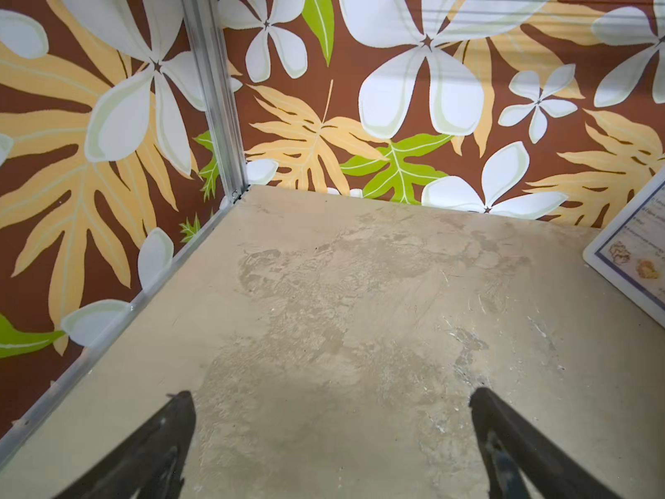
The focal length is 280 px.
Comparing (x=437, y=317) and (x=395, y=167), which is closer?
(x=437, y=317)

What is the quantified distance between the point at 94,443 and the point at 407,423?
24.7 centimetres

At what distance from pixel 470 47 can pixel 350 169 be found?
0.237m

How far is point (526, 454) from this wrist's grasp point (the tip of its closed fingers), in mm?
54

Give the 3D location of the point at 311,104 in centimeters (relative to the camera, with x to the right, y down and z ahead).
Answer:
(-3.5, -22.4, 45.8)

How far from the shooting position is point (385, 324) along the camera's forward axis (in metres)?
0.301

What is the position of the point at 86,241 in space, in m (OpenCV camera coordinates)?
(-0.265, -0.008, 0.304)

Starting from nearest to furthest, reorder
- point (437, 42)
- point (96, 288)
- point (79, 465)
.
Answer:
point (79, 465), point (96, 288), point (437, 42)

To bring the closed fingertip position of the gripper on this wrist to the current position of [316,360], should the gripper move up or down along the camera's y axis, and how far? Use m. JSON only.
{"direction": "down", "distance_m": 0.051}

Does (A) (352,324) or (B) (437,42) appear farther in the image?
(B) (437,42)

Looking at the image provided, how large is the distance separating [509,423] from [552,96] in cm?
46.8

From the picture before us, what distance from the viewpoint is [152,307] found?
1.042 ft

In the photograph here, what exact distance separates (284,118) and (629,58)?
0.476m

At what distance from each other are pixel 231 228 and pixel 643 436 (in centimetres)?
48.4

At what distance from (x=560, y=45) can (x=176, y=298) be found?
1.828 ft

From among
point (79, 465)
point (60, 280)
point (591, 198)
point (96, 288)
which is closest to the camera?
point (79, 465)

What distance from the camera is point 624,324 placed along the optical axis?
0.996ft

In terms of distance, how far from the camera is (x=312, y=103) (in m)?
0.457

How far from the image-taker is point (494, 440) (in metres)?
0.082

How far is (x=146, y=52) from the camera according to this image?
342mm

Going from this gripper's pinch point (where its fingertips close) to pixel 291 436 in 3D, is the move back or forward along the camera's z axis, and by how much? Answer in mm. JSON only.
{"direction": "forward", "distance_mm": 128}

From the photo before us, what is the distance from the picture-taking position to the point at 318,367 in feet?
0.872

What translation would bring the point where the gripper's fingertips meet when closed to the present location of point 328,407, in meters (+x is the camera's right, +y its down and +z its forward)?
(-0.004, 0.077, 0.144)

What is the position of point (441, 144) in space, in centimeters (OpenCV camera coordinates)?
(17.7, -16.1, 45.1)

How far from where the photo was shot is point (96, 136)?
299 mm

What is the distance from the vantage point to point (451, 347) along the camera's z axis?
0.925 ft

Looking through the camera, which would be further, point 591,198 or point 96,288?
point 591,198
